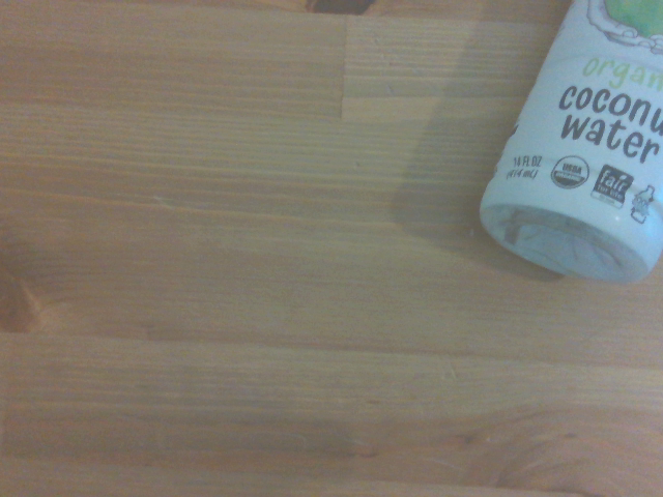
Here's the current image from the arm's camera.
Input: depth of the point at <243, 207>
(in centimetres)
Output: 25.5 centimetres.
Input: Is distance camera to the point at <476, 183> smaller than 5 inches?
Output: no
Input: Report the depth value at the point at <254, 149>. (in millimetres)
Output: About 258 millimetres from the camera.
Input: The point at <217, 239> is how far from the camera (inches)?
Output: I'd say 10.0 inches.
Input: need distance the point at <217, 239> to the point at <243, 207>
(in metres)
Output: They're about 0.017 metres apart.
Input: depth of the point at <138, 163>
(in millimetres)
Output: 258 millimetres, roughly.
